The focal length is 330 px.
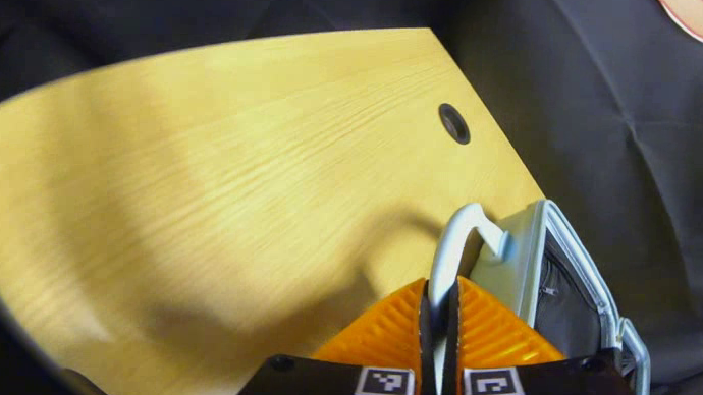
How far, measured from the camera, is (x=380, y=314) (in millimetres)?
120

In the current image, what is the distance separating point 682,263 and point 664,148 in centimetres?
29.2

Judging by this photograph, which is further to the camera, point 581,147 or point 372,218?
point 581,147

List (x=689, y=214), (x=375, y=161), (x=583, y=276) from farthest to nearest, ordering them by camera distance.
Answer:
1. (x=689, y=214)
2. (x=583, y=276)
3. (x=375, y=161)

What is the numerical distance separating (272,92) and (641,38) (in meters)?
0.436

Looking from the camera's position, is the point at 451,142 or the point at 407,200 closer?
the point at 407,200

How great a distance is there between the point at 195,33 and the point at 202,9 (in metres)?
0.050

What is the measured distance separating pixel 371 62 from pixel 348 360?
251 mm

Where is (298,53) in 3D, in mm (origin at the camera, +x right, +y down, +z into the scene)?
(-42, -107, 199)

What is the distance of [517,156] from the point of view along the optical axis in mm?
421

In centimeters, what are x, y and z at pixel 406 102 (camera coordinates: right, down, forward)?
(4.6, -9.5, 27.0)

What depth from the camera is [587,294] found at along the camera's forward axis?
10.08 inches

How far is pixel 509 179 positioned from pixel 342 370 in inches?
14.11

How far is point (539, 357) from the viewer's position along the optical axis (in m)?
0.076

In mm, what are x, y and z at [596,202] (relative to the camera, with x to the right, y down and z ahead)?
(370, 24, 394)

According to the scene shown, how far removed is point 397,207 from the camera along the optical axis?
0.692 ft

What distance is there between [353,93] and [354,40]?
73 millimetres

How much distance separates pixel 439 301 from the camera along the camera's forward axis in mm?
130

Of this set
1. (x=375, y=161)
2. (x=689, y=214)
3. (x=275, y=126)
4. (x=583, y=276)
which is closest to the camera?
(x=275, y=126)

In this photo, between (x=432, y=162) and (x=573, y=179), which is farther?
(x=573, y=179)

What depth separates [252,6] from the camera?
1.323 ft

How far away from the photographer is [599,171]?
366 millimetres

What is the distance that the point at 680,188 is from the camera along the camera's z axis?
301mm
